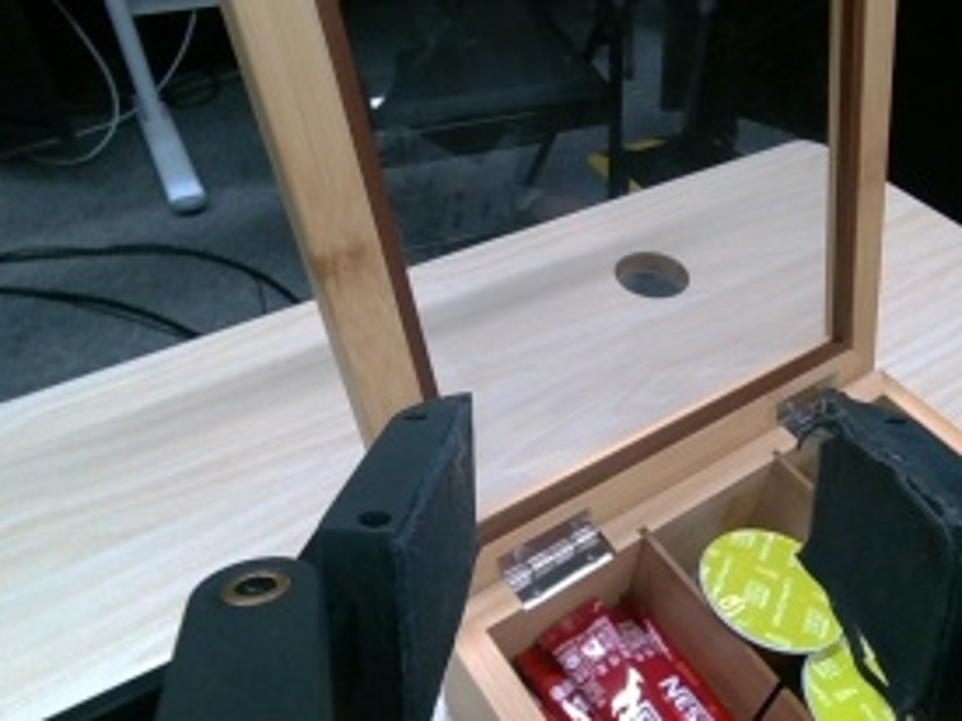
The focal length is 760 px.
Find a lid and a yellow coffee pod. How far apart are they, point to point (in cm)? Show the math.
Lid: at (606, 365), depth ≈ 26.3 cm
Yellow coffee pod: at (767, 596), depth ≈ 26.1 cm
Difference in the image plane ≈ 9.7 cm
Depth difference = 26.3 - 26.1 = 0.2 cm
Total distance = √(difference in the image plane² + depth difference²) = √(9.7² + 0.2²) = 9.7 cm
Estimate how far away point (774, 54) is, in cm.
25.7
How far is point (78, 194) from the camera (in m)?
1.564
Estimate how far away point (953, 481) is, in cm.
8.3
